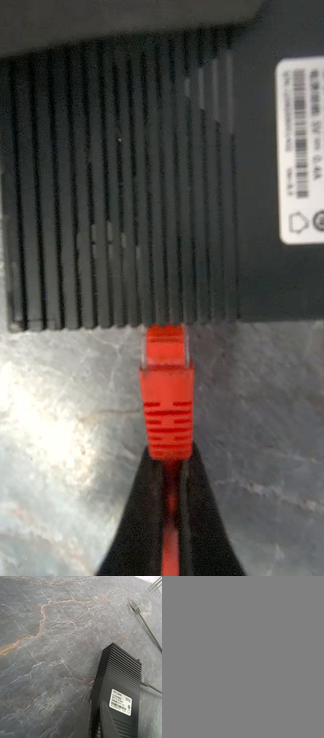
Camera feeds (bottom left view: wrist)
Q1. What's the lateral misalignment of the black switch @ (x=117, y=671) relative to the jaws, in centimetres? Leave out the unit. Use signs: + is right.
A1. 3.3

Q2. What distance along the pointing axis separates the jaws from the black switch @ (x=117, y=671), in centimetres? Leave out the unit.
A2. 4.0

